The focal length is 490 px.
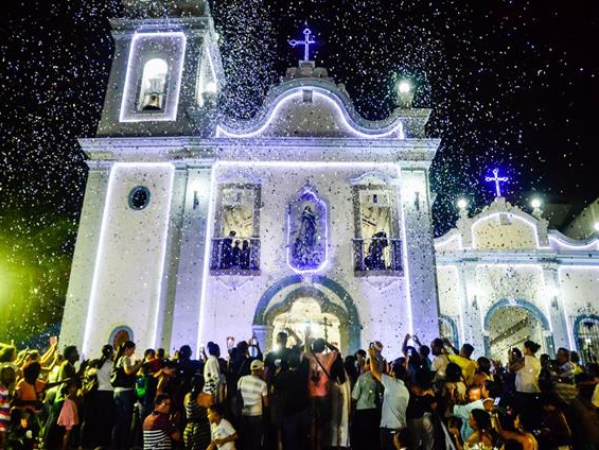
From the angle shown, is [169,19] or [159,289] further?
[169,19]

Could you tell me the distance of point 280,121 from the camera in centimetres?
1626

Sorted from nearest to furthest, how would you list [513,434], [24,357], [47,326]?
[513,434]
[24,357]
[47,326]

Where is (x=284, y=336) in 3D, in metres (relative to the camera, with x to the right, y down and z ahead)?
(-0.24, 1.85, 8.10)

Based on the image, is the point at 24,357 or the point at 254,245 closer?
the point at 24,357

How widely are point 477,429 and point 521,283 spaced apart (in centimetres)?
1359

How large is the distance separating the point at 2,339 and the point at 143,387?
1808 cm

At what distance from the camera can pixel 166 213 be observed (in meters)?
15.5

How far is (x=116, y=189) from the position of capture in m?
16.0

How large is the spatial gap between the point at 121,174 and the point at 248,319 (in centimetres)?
651

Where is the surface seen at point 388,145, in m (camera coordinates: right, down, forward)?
(2.84, -2.52, 15.53)

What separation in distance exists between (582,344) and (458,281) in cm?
507

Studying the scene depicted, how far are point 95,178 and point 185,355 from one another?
30.4ft

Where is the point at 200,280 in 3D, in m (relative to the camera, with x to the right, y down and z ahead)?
(-2.88, 1.63, 14.38)

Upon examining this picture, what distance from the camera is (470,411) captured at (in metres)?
7.40

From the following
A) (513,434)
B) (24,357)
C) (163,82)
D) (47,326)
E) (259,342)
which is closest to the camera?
(513,434)

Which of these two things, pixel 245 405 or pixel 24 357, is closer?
pixel 245 405

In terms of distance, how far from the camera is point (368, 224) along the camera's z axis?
54.8 ft

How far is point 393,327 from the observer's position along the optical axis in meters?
13.9

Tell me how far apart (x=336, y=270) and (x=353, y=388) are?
7050 millimetres

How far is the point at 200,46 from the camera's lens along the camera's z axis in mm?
17955

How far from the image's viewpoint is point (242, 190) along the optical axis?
51.0 feet

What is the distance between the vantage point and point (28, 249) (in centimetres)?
2315
